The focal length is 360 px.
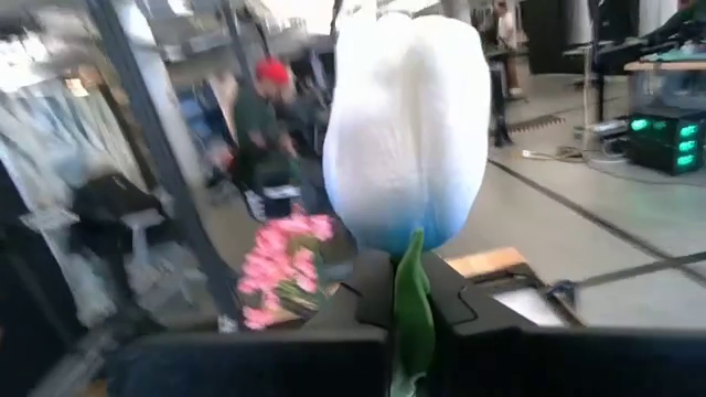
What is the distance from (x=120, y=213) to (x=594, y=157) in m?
4.026

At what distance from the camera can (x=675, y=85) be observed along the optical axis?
9.232 feet

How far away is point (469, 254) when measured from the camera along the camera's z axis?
97.52 inches

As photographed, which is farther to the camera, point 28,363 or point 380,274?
point 28,363

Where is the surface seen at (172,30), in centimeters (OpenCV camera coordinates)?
(-211.3, -195.7, 417.3)

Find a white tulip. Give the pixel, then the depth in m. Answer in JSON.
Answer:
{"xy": [408, 132], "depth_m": 0.086}

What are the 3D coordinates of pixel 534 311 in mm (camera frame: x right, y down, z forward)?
(398, 251, 778)

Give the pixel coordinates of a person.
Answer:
(259, 122)

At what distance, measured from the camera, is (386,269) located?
83 mm

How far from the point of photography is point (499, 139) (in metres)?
4.240

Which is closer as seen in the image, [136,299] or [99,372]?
[99,372]

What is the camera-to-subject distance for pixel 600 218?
2.457 meters

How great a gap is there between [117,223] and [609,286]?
3090 mm

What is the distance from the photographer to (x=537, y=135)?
4.169 m

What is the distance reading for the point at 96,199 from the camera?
7.951 feet

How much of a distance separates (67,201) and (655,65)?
4.574m

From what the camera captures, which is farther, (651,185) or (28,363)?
(651,185)

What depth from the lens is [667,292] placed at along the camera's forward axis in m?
1.759

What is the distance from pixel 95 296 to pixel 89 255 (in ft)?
1.035
